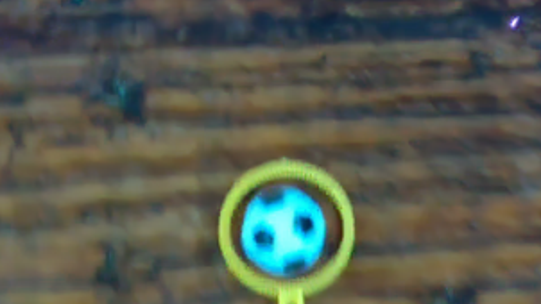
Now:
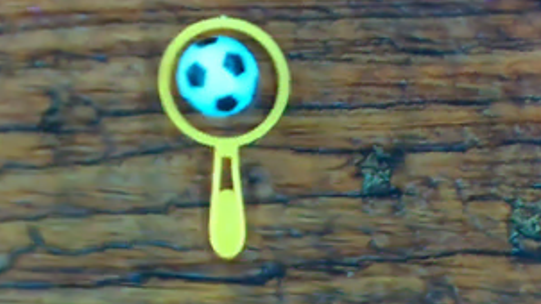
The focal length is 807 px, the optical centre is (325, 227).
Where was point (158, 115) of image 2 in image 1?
[219, 266]
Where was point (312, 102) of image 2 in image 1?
[378, 245]
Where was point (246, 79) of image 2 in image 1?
[314, 234]
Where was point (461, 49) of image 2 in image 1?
[532, 185]
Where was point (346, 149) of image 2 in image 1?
[415, 291]
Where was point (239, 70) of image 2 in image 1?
[308, 231]
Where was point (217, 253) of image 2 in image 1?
out of view
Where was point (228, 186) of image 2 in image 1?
out of view
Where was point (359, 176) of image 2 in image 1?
out of view
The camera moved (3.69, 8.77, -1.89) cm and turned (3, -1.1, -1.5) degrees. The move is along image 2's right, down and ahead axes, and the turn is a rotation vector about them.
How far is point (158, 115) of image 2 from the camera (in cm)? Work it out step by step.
In image 1: (219, 266)
Lens distortion: small
Without the rotation = (219, 266) rotated by (-3, 1.1, 1.5) degrees = (233, 306)
Shift in y = 306 - 115 = 191 px
Pixels from centre = 306 - 227 = 79 px
Depth = (focal length × move down - pixels from centre × move ahead) / shift = (807 × 8.77 - 79 × (-1.89)) / 191 = (7077.39 - (-149.31)) / 191 = 7226.7 / 191 = 37.8 cm
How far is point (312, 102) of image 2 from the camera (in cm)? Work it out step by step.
In image 1: (378, 245)
Lens distortion: small
Without the rotation = (378, 245) rotated by (-3, 1.1, 1.5) degrees = (393, 289)
Shift in y = 289 - 102 = 187 px
Pixels from centre = 289 - 227 = 62 px
Depth = (focal length × move down - pixels from centre × move ahead) / shift = (807 × 8.77 - 62 × (-1.89)) / 187 = (7077.39 - (-117.18)) / 187 = 7194.57 / 187 = 38.5 cm
